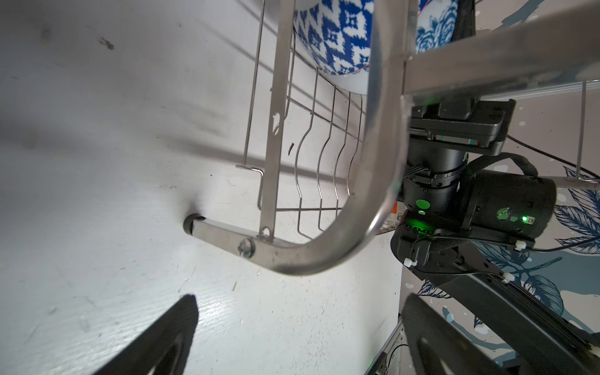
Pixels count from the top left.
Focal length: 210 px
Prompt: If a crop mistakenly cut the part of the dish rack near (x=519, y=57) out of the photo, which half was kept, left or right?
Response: left

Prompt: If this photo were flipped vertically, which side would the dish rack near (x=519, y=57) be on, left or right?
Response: right

